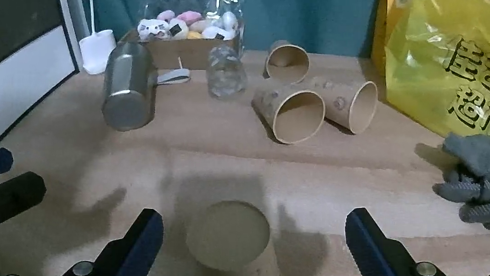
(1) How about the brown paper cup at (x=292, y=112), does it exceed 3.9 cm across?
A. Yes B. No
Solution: A. Yes
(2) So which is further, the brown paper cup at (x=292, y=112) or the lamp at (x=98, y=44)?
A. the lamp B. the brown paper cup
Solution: A. the lamp
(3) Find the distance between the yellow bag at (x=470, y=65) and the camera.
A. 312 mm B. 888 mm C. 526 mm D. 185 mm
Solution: A. 312 mm
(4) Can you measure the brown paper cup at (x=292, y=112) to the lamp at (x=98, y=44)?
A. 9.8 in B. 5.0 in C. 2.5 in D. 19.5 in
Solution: D. 19.5 in
